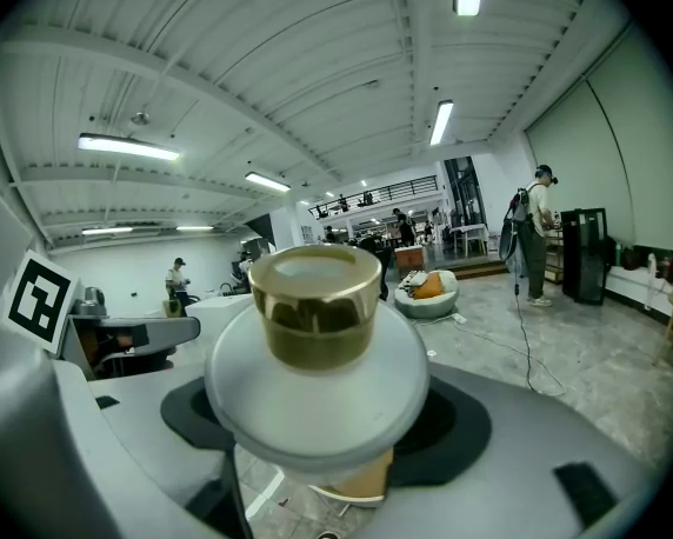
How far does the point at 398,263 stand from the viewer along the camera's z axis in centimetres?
392.0

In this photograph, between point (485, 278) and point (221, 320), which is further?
point (485, 278)

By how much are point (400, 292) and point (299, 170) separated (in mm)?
3079

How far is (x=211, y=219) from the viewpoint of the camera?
168.13 inches

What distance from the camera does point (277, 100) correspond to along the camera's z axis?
4.752 feet

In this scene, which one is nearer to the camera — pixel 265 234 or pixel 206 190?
pixel 206 190

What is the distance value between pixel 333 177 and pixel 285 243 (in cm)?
244.1

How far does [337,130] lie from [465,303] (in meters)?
3.158

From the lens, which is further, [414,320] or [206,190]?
[206,190]

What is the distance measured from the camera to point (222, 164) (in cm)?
232.7

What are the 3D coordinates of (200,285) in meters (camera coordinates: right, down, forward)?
(-4.313, 0.542, 4.727)

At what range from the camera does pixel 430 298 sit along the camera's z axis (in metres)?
2.057

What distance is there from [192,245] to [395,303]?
591.9cm

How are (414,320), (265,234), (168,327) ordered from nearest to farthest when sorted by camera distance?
(168,327), (414,320), (265,234)

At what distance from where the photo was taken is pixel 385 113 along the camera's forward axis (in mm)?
2040

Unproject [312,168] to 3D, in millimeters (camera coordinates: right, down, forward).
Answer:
(-494, -2160, 3445)

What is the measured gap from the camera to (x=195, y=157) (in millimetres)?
1878

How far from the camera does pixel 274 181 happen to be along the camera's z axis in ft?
9.790

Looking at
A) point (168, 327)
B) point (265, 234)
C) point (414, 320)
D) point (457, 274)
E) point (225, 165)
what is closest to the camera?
point (168, 327)

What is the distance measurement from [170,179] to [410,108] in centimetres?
393.7

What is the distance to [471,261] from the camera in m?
3.454

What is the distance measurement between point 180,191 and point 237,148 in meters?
1.684

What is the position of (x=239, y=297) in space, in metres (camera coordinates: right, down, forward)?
(-1.655, 0.487, 2.760)
